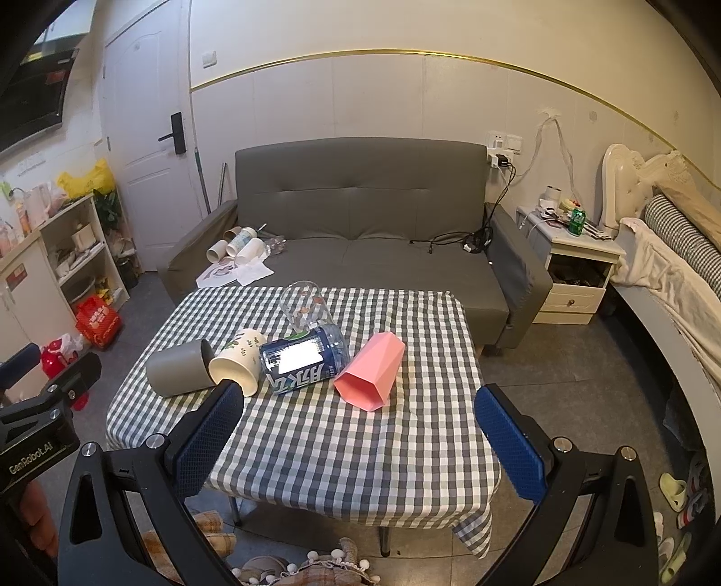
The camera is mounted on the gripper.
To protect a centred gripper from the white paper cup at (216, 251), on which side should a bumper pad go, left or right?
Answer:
left
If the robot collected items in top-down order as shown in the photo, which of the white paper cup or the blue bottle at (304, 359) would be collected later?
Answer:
the blue bottle
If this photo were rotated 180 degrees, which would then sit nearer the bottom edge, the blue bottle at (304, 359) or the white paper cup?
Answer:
the white paper cup
